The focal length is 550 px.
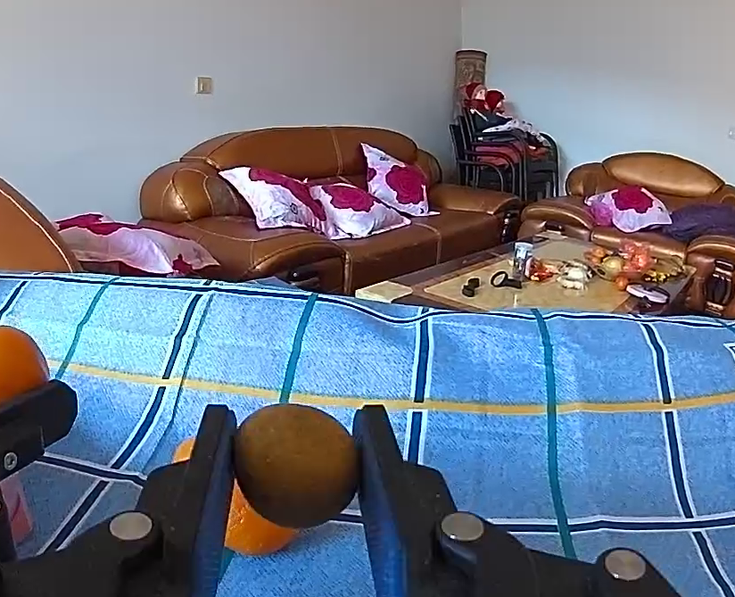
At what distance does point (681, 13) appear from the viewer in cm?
312.6

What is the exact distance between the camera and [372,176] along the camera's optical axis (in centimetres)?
301.6

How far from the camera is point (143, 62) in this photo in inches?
89.28

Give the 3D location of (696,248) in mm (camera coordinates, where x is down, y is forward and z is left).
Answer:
(-253, 2633, -1835)

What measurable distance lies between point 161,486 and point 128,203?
2.594 m

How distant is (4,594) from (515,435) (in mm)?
277

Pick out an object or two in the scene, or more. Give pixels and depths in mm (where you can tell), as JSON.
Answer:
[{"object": "orange", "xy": [252, 528]}, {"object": "brownish-green round fruit", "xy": [297, 466], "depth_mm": 102}]

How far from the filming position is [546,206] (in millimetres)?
3277

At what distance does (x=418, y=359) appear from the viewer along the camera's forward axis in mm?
323

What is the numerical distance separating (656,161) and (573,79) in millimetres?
955

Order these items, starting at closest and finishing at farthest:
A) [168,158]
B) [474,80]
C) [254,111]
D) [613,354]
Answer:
[613,354], [168,158], [254,111], [474,80]

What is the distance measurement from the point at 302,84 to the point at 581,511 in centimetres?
315.8

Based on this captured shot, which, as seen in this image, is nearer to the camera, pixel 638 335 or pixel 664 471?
pixel 664 471

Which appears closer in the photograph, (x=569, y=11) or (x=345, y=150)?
(x=345, y=150)

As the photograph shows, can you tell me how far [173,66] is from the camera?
2393mm

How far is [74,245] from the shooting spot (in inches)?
47.87

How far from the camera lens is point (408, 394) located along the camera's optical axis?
1.020ft

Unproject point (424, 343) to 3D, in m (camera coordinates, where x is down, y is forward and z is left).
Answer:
(0.027, 0.334, -0.035)
